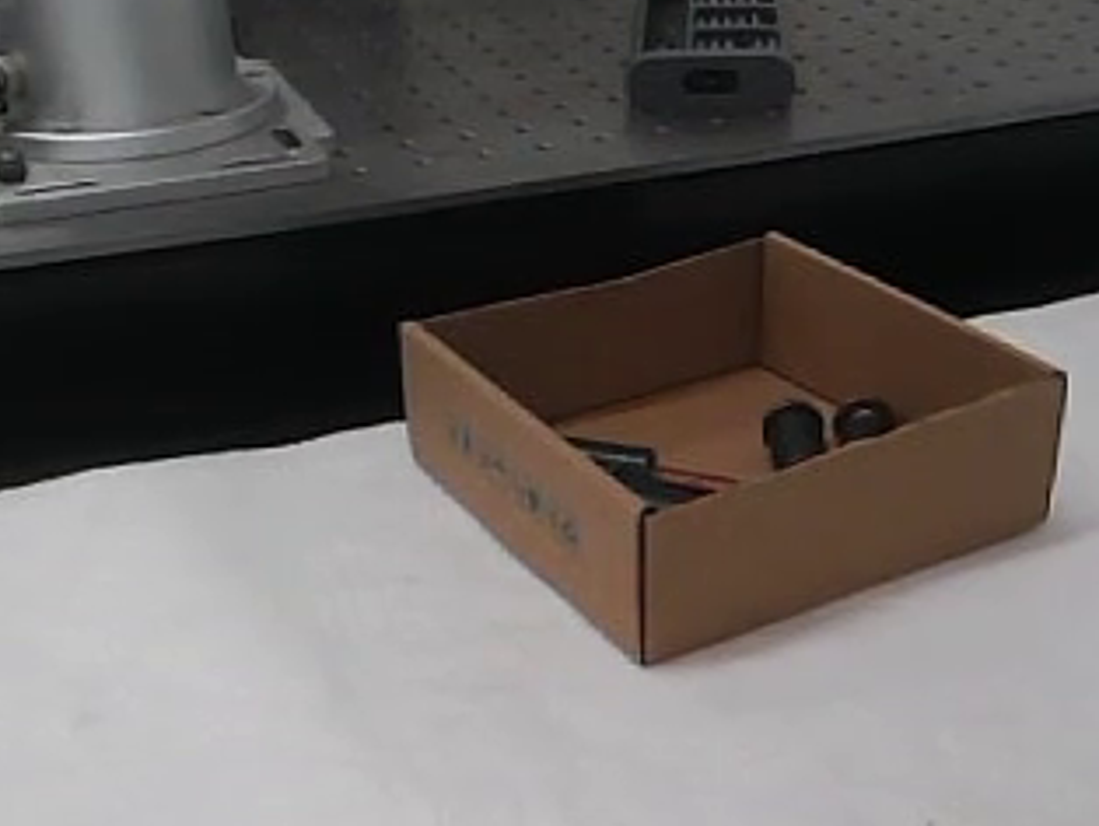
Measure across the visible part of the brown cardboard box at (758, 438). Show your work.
True size ~ 18.0 cm
Endpoints: (471, 507), (1053, 368)
Size in the image = sqrt((1053 - 471)**2 + (507 - 368)**2) = 598 px
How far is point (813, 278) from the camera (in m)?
0.596
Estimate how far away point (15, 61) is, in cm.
64.9
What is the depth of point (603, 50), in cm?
79.8
